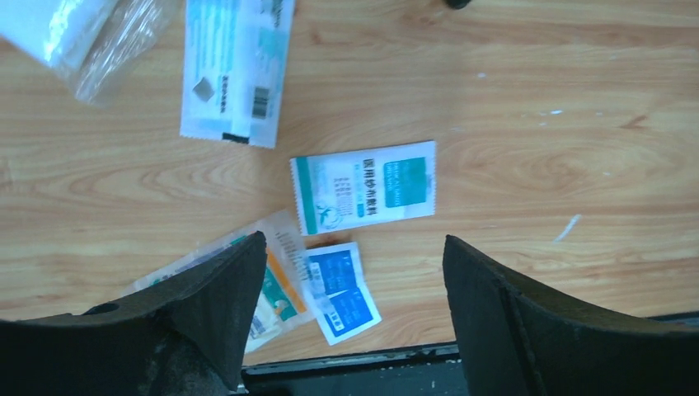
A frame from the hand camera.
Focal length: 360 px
<question>What depth does the camera see pixel (132, 81) at? (Unit: inches) Leave out the unit.</question>
<answer>8.3</answer>
<question>Tell me the distance from the viewpoint to pixel (301, 120). (Unit: inches) Leave out the unit.</question>
<answer>9.4</answer>
<question>Tell me the distance from the viewpoint to pixel (242, 321). (Unit: inches) Leave out the unit.</question>
<answer>4.6</answer>
<question>Guess how far pixel (380, 318) is from the lens. (Unit: inches) Leave out the unit.</question>
<answer>12.2</answer>
<question>distance camera pixel (393, 308)
(Unit: inches) Leave out the unit.</question>
<answer>12.1</answer>
<question>Is the separation between pixel (345, 197) and the camera under 18 inches?</question>
<answer>yes</answer>
